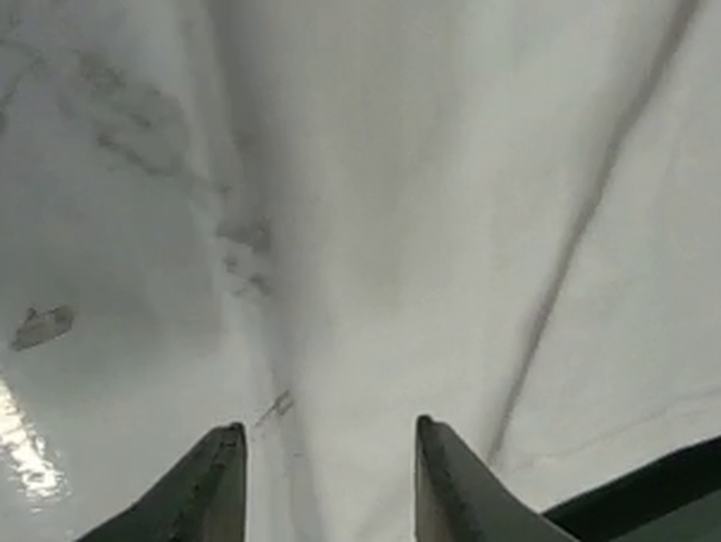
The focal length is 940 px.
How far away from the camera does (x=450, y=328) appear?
0.189 metres

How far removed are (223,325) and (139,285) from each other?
0.019 meters

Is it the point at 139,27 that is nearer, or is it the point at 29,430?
the point at 139,27

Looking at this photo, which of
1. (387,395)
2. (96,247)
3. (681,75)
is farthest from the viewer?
(387,395)

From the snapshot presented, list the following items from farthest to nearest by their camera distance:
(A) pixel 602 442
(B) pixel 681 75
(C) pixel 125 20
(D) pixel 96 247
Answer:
(A) pixel 602 442, (B) pixel 681 75, (D) pixel 96 247, (C) pixel 125 20

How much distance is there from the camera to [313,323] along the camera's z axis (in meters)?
0.169

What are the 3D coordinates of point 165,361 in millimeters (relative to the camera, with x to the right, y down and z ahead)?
(-34, 16, 160)

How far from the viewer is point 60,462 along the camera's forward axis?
165 mm

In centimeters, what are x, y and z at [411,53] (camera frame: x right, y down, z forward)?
(0.7, -3.2, 13.9)

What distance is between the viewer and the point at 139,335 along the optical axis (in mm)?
153

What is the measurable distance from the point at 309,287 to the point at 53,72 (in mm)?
61

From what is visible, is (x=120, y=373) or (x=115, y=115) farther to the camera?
(x=120, y=373)

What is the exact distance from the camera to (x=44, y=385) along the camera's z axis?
0.151 meters

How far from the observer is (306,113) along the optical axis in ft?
0.453

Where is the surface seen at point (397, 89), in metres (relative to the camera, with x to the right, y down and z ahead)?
(0.005, -0.027, 0.142)

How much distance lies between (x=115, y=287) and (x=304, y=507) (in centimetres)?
8.9

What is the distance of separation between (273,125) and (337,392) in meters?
0.067

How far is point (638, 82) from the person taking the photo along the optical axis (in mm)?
165

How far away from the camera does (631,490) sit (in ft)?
0.964

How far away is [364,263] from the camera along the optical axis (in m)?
0.165

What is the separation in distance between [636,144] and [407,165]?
49 mm

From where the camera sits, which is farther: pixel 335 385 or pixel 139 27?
pixel 335 385
